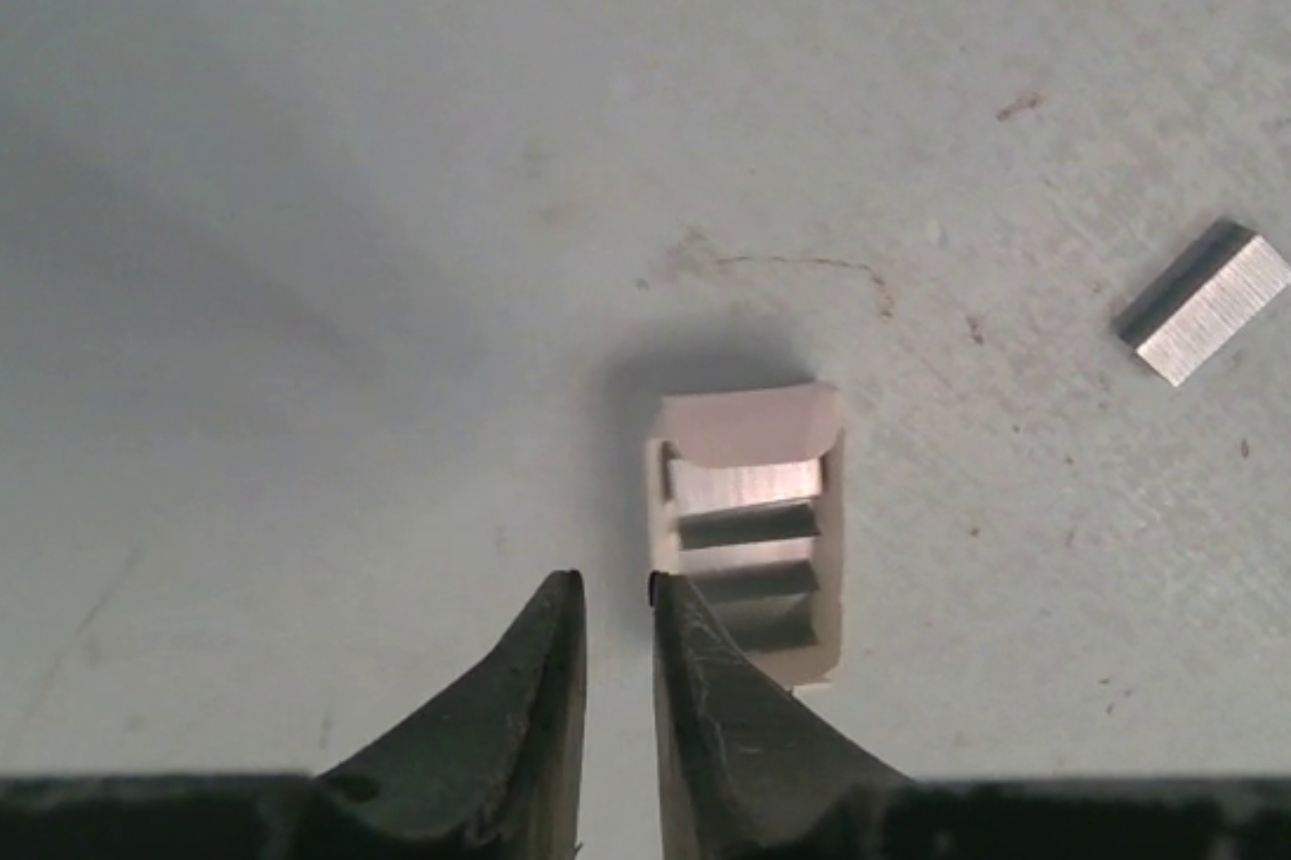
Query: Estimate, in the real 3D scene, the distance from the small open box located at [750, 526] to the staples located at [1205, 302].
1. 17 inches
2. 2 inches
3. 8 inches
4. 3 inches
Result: 4
